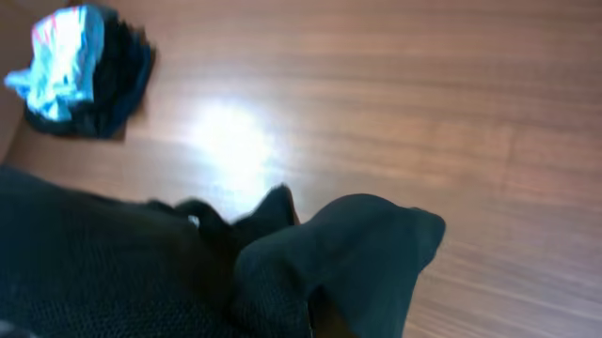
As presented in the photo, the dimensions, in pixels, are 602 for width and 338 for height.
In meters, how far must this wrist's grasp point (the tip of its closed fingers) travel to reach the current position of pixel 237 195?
0.449

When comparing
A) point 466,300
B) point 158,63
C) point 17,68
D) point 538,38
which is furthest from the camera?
point 17,68

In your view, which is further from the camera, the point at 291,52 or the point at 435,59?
the point at 291,52

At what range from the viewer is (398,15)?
0.514m

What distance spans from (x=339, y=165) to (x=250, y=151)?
0.163 m

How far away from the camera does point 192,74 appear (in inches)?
25.04

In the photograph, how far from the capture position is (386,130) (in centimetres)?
47.3

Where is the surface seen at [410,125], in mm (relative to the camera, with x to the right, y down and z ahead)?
(171, -65, 463)

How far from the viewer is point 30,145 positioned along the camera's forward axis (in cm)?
75.7

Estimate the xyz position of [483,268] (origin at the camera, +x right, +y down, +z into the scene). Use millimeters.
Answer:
(239, 129, 389)

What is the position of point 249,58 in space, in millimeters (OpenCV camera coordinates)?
(-95, -214, 596)

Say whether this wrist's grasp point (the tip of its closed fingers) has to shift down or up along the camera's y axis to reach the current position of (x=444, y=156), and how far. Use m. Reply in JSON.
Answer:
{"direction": "up", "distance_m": 0.052}

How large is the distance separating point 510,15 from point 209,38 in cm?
54.4

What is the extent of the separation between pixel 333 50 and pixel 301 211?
28.9 centimetres

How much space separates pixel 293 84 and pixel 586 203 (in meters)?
0.447

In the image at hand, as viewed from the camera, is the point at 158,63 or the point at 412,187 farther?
the point at 158,63

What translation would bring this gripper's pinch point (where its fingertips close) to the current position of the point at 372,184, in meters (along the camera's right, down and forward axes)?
(0.113, -0.010, 0.365)

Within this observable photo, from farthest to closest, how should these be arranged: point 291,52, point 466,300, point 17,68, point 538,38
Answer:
1. point 17,68
2. point 291,52
3. point 538,38
4. point 466,300

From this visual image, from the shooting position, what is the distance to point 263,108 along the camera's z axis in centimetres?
55.7

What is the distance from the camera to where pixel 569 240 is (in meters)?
0.367

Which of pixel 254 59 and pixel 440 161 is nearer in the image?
pixel 440 161

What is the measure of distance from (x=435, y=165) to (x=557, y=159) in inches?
5.73

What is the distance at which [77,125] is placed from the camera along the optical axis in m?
0.636

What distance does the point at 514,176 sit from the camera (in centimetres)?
40.2

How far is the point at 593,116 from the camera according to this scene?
390 millimetres

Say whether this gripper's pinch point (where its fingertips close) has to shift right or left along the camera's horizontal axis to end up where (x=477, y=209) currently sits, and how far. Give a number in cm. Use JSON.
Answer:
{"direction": "right", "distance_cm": 24.1}

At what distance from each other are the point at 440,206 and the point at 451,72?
20.6cm
